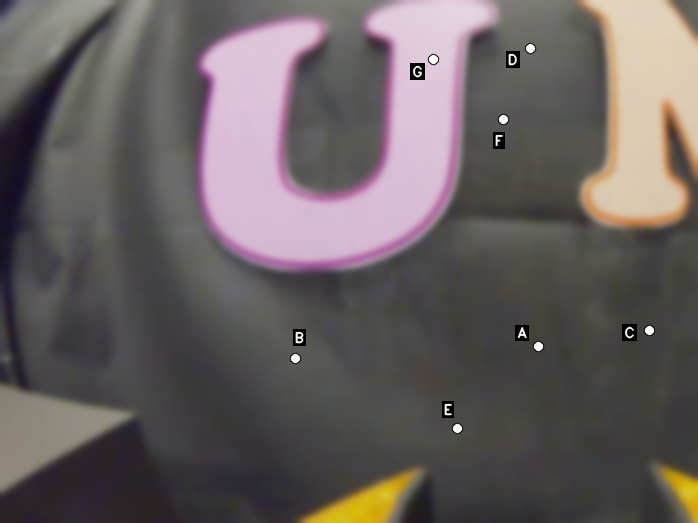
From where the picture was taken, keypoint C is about 32 cm away.
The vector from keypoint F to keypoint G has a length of 9 cm.
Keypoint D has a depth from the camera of 34 cm.
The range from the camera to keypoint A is 34 cm.
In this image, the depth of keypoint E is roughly 35 cm.
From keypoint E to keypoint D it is 40 cm.
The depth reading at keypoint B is 37 cm.
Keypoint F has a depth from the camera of 34 cm.
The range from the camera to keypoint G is 35 cm.
